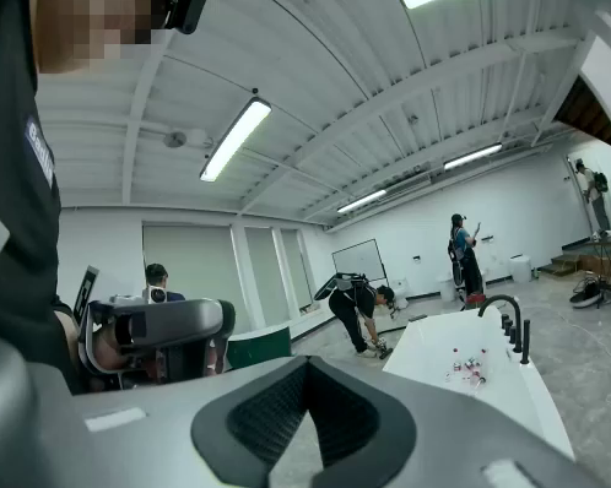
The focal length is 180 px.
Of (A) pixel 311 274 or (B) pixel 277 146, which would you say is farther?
(A) pixel 311 274

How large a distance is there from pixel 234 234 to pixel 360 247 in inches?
109.27

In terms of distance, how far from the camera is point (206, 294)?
290.9 cm

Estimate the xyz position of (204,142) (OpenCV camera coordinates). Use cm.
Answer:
(-97.8, -99.5, 160.3)

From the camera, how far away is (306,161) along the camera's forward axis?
249.5 centimetres

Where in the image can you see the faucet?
[518, 324]

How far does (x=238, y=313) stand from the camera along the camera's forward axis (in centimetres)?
320.0

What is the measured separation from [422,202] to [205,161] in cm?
474.7

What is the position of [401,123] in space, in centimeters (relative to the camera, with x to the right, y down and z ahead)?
(133.0, -175.2, 224.2)

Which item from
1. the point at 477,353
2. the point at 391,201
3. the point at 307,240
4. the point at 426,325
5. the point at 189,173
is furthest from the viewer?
the point at 307,240

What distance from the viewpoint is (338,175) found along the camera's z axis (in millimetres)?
3458

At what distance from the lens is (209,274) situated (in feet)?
10.024

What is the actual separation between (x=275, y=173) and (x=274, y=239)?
182.4cm

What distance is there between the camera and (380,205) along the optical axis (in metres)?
4.620

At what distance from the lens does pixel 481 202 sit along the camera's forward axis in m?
3.314

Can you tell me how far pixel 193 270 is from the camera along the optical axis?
287.6 centimetres

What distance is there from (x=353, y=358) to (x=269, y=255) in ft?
8.978

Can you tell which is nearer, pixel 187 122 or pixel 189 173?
pixel 187 122
